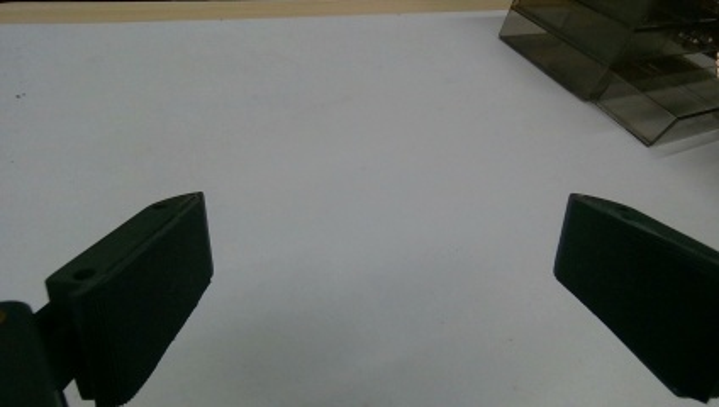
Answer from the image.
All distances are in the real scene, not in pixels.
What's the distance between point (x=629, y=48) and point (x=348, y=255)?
12.5 inches
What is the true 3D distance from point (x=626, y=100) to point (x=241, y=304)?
15.6 inches
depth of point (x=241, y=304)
6.6 inches
